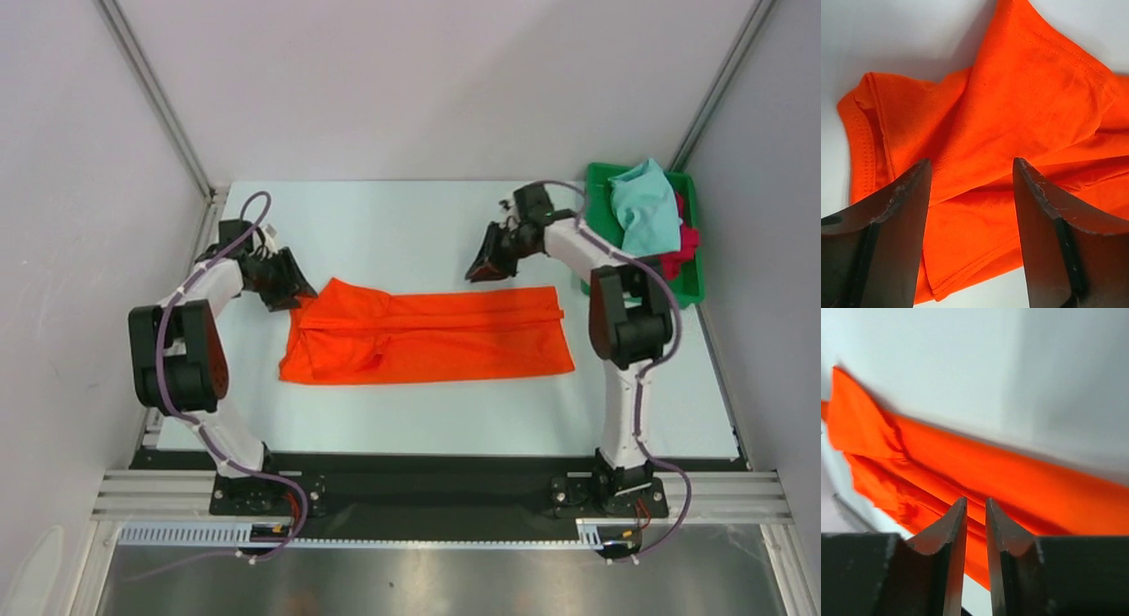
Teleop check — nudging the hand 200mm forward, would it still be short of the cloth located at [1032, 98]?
No

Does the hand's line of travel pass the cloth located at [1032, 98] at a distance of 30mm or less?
No

